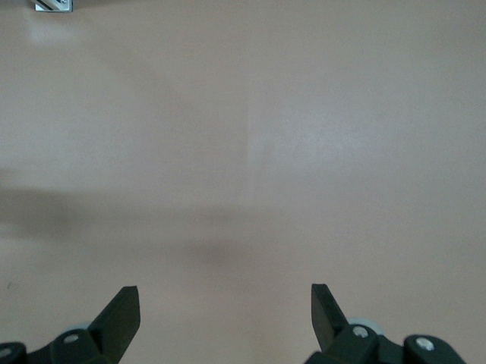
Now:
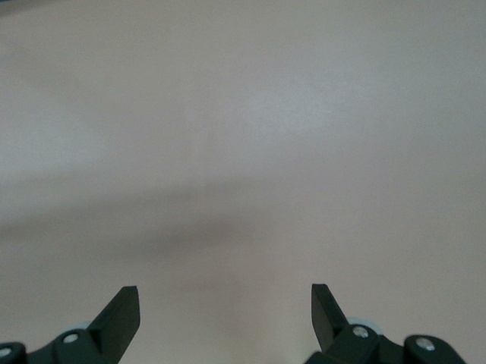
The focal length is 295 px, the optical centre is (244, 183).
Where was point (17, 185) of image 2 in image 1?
[75, 159]
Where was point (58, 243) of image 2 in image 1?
[101, 220]
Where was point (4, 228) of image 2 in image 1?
[54, 198]
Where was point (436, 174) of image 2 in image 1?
out of view
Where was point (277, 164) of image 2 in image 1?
[329, 178]
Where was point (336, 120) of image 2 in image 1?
[393, 145]
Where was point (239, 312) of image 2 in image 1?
[266, 320]
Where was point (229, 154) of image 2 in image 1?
[284, 161]
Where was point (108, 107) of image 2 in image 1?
[176, 99]
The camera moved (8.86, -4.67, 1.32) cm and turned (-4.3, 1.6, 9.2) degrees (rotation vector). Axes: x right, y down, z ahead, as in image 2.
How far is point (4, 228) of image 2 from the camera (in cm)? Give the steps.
Match in image 1: (54, 198)
Lens distortion: small
With the camera's turn undone = (54, 198) rotated by (4.3, -1.6, -9.2) degrees = (46, 207)
Disparity in x = 46 - 4 = 42 px
Pixels from centre = 46 - 244 = -198 px
Depth = (focal length × move right - pixels from centre × move ahead) / disparity = (295 × 8.86 - (-198) × 1.32) / 42 = (2613.7 - (-261.36)) / 42 = 2875.06 / 42 = 68.5 cm
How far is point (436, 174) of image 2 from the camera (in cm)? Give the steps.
Match in image 1: out of view, so can't triangulate
Depth by eye ≈ 62.2 cm
